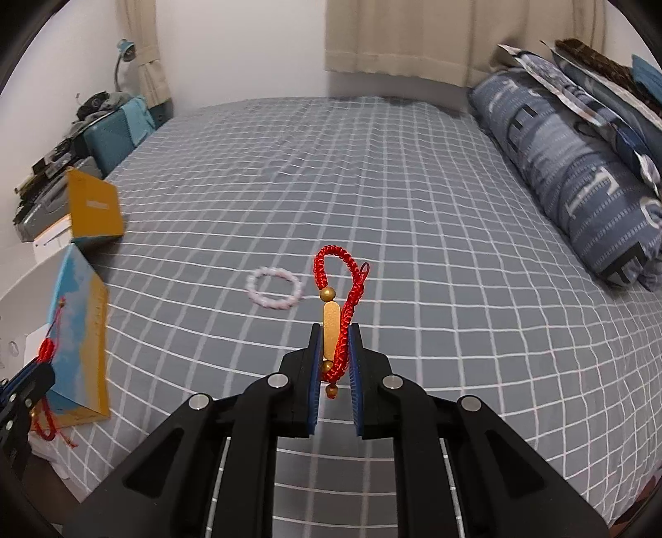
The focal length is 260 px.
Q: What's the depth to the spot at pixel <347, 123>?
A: 74.5 centimeters
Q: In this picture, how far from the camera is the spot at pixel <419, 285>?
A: 32.7 centimeters
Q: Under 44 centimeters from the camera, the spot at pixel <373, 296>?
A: Yep
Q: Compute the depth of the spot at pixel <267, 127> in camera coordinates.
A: 75.5 centimeters
